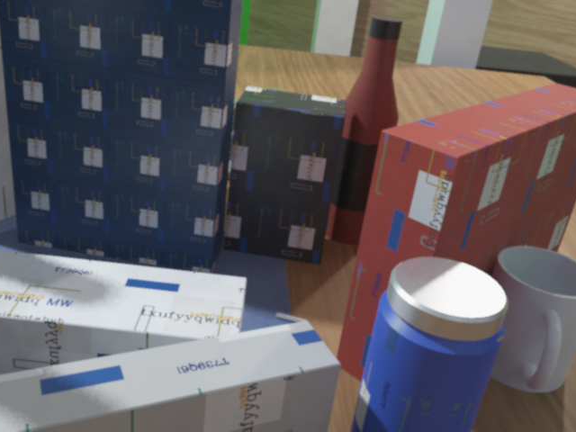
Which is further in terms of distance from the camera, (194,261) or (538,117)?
(194,261)

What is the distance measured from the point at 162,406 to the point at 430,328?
13.8 centimetres

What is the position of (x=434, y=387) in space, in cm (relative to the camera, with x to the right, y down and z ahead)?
(7.6, 8.9, 31.5)

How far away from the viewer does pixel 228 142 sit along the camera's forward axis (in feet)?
1.783

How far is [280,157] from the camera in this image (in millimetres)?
559

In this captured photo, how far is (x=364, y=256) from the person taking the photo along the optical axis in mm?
423

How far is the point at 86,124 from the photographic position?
512 mm

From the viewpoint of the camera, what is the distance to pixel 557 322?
424 mm

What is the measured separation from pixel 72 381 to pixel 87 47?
0.963ft

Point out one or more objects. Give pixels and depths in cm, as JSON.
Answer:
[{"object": "mug", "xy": [542, 315], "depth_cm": 44.3}, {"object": "jar", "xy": [431, 348], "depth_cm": 30.6}, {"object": "box", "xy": [470, 192], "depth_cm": 39.0}, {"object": "bottle", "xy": [364, 130], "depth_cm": 59.7}]

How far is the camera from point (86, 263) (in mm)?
426

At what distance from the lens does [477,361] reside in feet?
1.017

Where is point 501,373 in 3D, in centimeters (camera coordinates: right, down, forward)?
(16.6, 12.2, 47.5)

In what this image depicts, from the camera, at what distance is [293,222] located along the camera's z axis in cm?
58.7

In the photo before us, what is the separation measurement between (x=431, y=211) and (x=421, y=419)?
0.125 metres

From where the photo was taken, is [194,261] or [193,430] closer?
[193,430]

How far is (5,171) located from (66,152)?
4.25 inches
